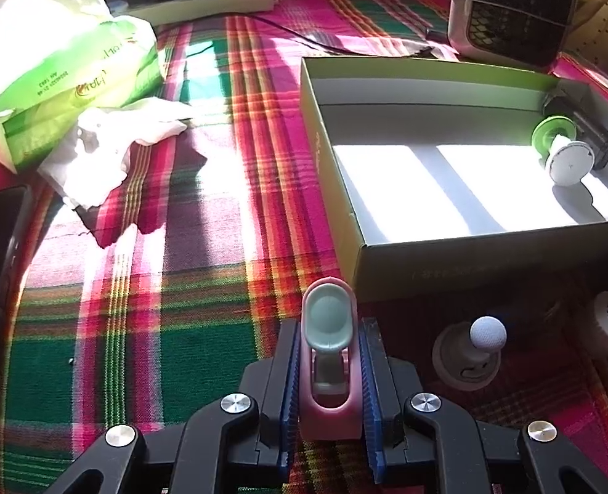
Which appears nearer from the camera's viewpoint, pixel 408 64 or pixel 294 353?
pixel 294 353

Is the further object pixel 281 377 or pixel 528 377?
pixel 528 377

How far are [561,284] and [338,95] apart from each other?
0.565 ft

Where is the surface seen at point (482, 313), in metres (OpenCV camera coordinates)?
(0.074, 0.028, 0.146)

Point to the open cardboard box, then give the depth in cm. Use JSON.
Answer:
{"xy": [512, 238], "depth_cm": 12.3}

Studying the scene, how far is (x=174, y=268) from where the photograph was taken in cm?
15.7

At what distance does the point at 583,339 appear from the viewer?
5.07 inches

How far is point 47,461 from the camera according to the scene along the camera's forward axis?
0.102 meters

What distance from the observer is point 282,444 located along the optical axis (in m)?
0.073

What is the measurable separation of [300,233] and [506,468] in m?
0.128

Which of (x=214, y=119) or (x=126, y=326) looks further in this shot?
(x=214, y=119)

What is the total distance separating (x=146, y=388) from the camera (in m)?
0.125

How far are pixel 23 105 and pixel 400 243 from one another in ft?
0.784

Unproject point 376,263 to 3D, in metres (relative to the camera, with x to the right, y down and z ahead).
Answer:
(0.024, 0.006, 0.123)

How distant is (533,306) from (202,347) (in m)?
0.126

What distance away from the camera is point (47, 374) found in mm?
124

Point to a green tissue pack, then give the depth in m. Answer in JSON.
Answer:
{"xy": [62, 60], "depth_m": 0.205}

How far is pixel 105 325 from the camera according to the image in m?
0.140

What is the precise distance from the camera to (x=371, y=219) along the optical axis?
0.565ft
